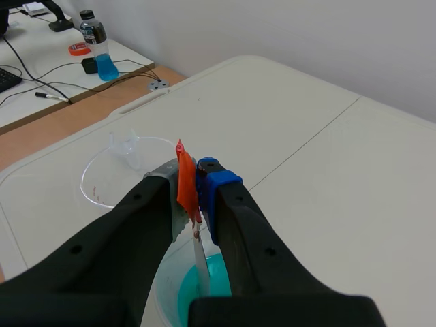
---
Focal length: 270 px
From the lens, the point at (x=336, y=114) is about 17.2 inches away.
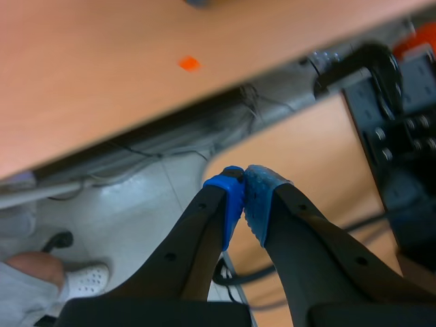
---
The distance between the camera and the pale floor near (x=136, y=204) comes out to 44.0 inches.
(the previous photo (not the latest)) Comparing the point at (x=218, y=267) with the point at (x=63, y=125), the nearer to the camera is the point at (x=218, y=267).
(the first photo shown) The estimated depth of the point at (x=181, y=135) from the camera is 16.3 inches.
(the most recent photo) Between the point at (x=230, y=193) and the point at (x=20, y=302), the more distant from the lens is the point at (x=20, y=302).
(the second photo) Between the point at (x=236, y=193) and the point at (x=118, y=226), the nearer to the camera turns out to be the point at (x=236, y=193).
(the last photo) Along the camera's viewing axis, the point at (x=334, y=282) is 2.7 inches out.
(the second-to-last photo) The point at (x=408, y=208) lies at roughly 12.3 inches from the camera.
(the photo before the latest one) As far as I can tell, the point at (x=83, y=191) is 13.5 inches from the camera.
